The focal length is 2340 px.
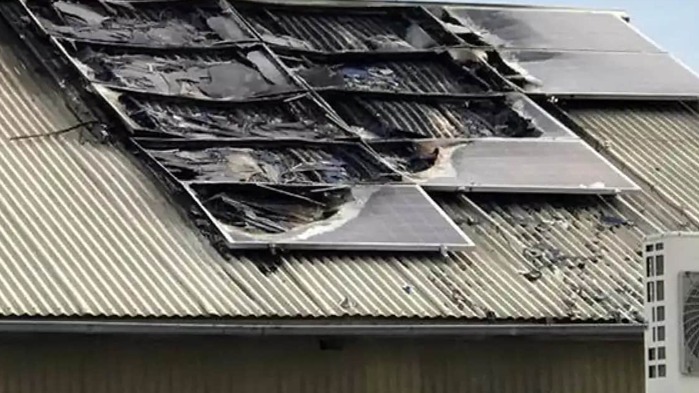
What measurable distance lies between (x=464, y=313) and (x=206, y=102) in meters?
4.79

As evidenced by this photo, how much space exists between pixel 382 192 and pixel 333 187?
548mm

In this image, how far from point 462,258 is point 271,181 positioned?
7.13 ft

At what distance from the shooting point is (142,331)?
22.0 meters

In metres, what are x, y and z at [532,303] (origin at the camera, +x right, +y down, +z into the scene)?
(1.86, 1.09, 23.82)

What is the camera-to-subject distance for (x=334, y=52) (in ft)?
93.7

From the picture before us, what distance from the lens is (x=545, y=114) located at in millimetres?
27837

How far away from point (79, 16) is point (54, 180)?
431cm

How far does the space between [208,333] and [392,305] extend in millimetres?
1969

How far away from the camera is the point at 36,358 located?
72.3ft

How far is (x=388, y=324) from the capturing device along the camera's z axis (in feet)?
74.8

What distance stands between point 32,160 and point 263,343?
12.2ft

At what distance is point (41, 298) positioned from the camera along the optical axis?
21.9 metres

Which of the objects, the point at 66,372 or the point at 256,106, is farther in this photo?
the point at 256,106

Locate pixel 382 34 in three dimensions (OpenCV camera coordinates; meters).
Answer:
(0.42, -2.06, 29.90)

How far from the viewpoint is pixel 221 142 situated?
1001 inches

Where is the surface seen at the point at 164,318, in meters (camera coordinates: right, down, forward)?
(-1.74, 1.15, 22.09)

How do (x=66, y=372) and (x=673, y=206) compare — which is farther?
(x=673, y=206)

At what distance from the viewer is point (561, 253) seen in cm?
2508

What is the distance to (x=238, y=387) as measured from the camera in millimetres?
22705
